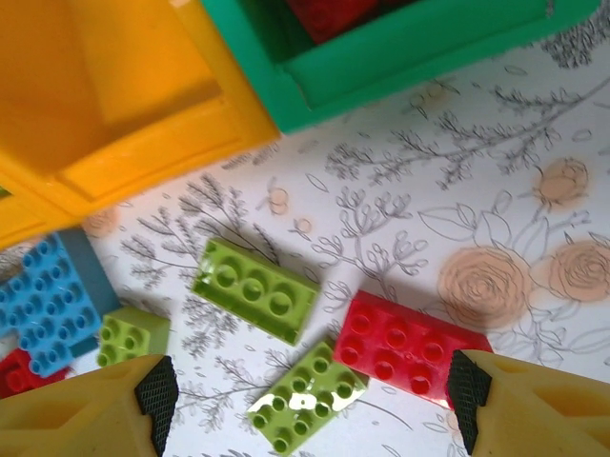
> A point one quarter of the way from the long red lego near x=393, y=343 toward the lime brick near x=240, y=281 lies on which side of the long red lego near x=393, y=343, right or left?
left
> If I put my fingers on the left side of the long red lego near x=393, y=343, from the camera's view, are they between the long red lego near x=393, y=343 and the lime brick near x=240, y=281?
yes
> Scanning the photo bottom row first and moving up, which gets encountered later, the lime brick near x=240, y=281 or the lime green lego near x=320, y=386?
the lime brick
